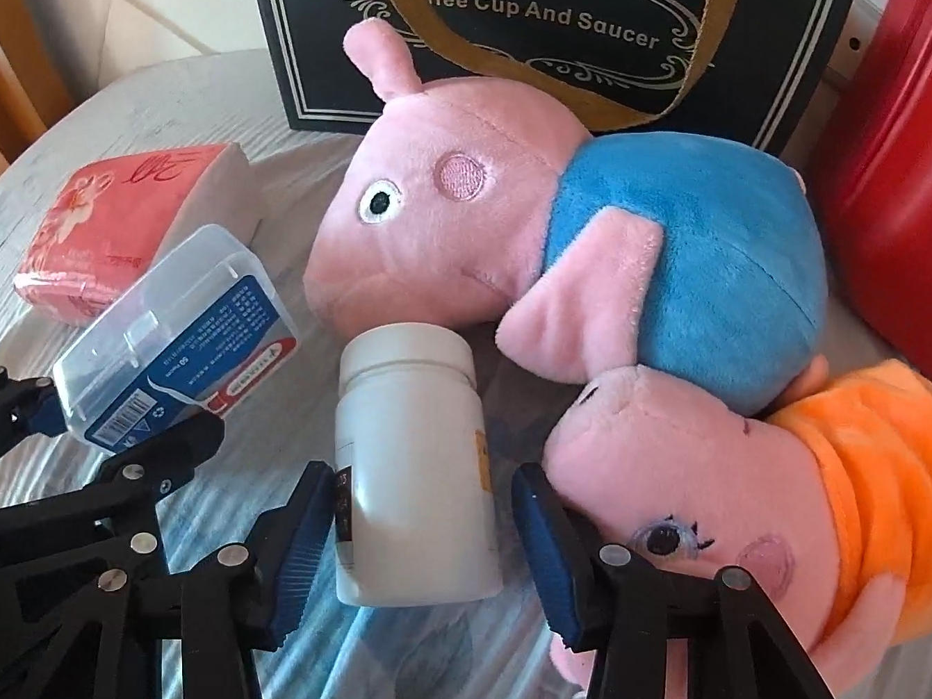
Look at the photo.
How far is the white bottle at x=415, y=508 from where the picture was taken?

Roughly 9.4cm from the viewpoint.

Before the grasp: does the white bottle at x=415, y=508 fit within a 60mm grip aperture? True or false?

True.

